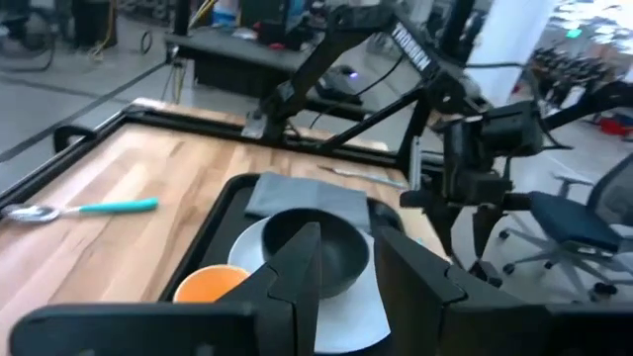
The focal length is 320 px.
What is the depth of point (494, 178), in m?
0.433
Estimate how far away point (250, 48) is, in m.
1.171
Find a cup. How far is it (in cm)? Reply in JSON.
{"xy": [216, 278], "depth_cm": 35.5}
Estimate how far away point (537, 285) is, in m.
1.990
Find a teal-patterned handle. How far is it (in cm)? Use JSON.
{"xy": [136, 206], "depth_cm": 54.1}
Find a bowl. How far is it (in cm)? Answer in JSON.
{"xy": [343, 245], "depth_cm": 49.5}
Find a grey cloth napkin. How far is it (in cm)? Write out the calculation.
Pixel: (282, 193)
Edges: (253, 192), (367, 209)
Span in the image = √((367 − 253)² + (209 − 192)²) = 115 px
Physical span ≈ 23.4 cm
Distance from the camera = focal length × physical span ÷ span in the image = 320 × 23.4 ÷ 115 = 65.1 cm
